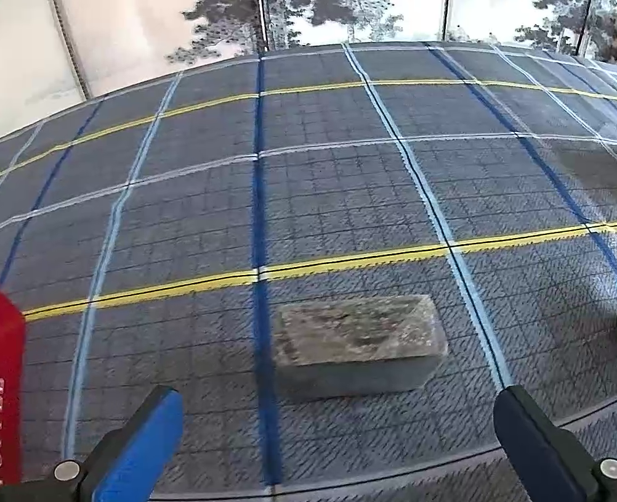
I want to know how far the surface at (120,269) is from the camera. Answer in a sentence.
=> The surface at (120,269) appears at a camera distance of 20.8 cm.
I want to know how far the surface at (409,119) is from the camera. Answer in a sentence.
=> The surface at (409,119) appears at a camera distance of 28.9 cm.
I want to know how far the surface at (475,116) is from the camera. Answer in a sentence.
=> The surface at (475,116) appears at a camera distance of 29.0 cm.
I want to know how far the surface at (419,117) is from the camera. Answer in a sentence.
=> The surface at (419,117) appears at a camera distance of 29.1 cm.
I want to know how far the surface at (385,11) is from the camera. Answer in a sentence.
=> The surface at (385,11) appears at a camera distance of 80.9 cm.
